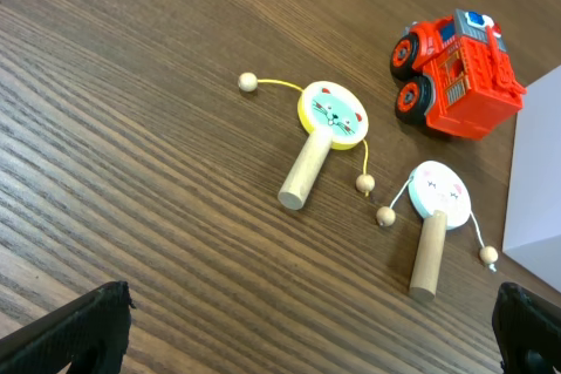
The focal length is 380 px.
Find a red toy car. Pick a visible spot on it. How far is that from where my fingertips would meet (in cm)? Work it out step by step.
Where the fingertips would meet: pixel (310, 301), depth ≈ 9.5 cm
Red toy car: pixel (460, 92), depth ≈ 24.2 cm
Ahead = object depth - fingertip depth = 24.2 - 9.5 = 14.7 cm
Right of the fingertips ≈ 9.4 cm
Down from the fingertips ≈ -8.1 cm
Distance = √(ahead² + right² + down²) = √(14.7² + 9.4² + (-8.1)²) = 19.2 cm
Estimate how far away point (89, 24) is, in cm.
21.1
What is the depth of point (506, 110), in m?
0.248
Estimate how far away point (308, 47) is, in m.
0.280
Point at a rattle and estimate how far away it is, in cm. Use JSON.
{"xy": [439, 197], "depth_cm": 26.0}
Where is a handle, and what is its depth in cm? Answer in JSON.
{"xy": [305, 170], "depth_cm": 21.3}
